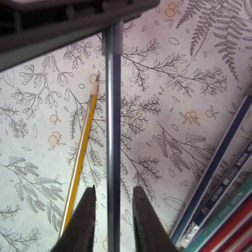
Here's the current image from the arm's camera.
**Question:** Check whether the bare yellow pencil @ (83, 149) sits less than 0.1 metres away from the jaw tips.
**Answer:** Yes

